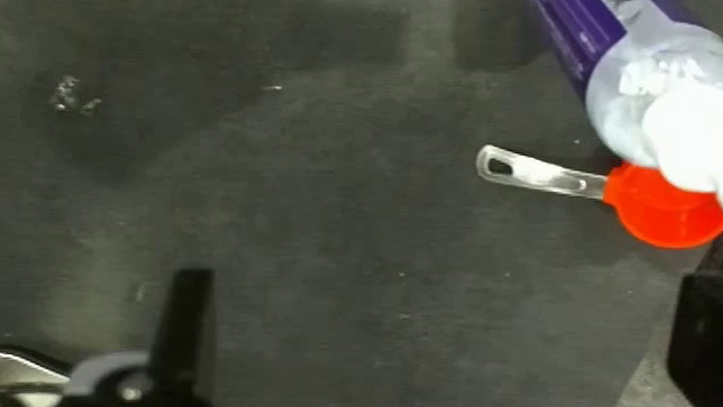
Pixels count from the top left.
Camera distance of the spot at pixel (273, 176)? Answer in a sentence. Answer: Measured from the camera, the spot at pixel (273, 176) is 46.0 cm away.
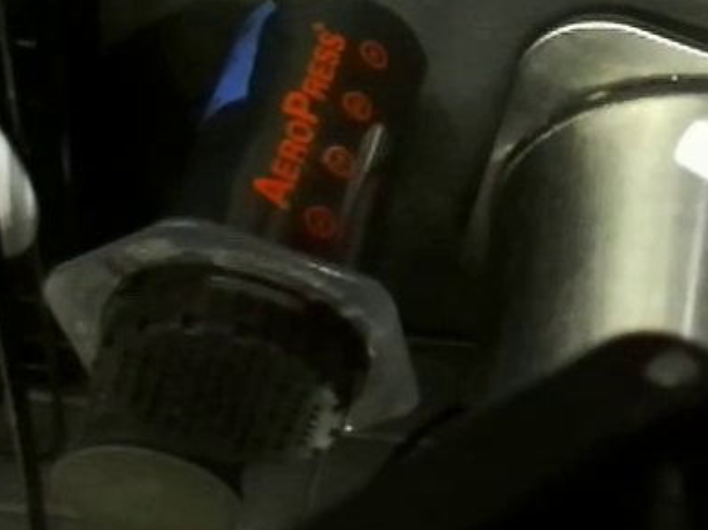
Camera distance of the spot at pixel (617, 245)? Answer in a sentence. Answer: Measured from the camera, the spot at pixel (617, 245) is 40.8 cm away.
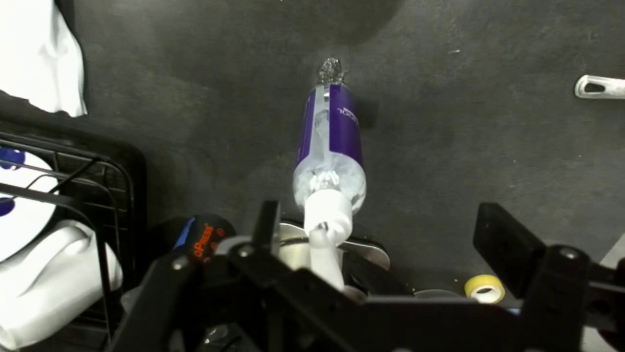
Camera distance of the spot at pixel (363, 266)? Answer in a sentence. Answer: Measured from the camera, the spot at pixel (363, 266) is 38.2 cm away.
